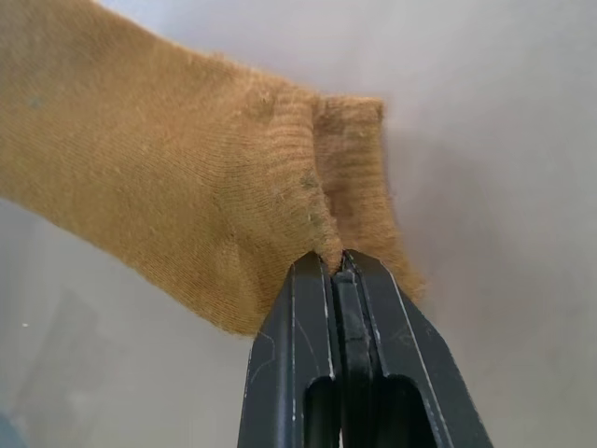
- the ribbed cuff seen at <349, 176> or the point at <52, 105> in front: the ribbed cuff seen at <349, 176>
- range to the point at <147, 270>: 11.9 cm
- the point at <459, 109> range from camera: 12.2 cm
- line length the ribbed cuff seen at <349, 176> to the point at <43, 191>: 10.5 cm
